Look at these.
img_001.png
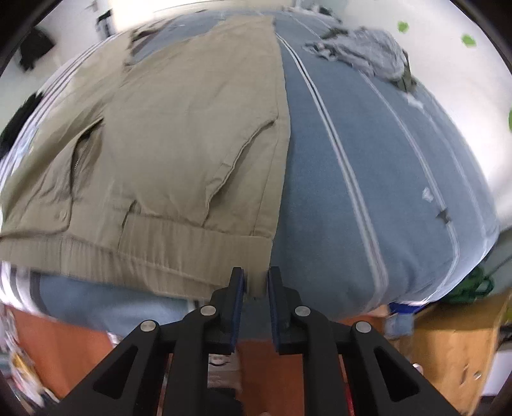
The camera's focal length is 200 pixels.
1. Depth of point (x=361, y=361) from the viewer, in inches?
Somewhere near 1.9 inches.
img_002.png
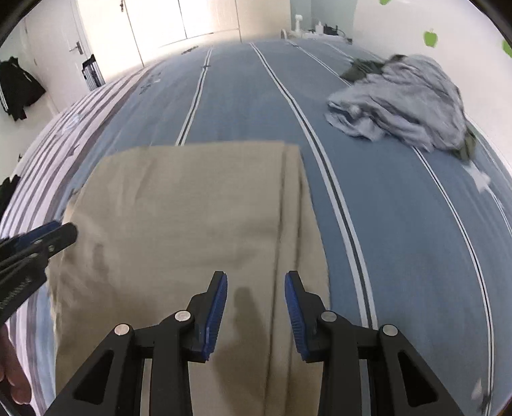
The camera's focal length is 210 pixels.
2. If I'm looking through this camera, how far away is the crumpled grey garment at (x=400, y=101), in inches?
Its depth is about 8.7 inches.
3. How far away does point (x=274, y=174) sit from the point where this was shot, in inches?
The depth is 7.1 inches.
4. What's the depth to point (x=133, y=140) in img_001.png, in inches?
Approximately 7.5 inches.
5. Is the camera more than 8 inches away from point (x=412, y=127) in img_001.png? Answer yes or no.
yes
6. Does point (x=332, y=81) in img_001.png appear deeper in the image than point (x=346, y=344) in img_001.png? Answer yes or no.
yes
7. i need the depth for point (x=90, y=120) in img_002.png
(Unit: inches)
Its depth is about 14.6 inches.
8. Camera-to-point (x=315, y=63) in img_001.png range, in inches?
Point (x=315, y=63) in img_001.png sits about 13.1 inches away.
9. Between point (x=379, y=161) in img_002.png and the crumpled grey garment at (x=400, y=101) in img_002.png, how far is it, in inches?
Around 5.5 inches, point to point.
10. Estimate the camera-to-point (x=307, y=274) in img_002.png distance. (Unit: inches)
Somewhere near 5.2 inches.
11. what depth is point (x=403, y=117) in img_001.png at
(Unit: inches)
Maybe 11.9 inches.
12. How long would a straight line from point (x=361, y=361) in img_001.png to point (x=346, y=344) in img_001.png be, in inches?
That's roughly 0.5 inches.
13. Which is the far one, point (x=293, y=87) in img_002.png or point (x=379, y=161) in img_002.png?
That would be point (x=293, y=87) in img_002.png.
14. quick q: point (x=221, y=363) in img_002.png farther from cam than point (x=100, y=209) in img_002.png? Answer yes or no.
no
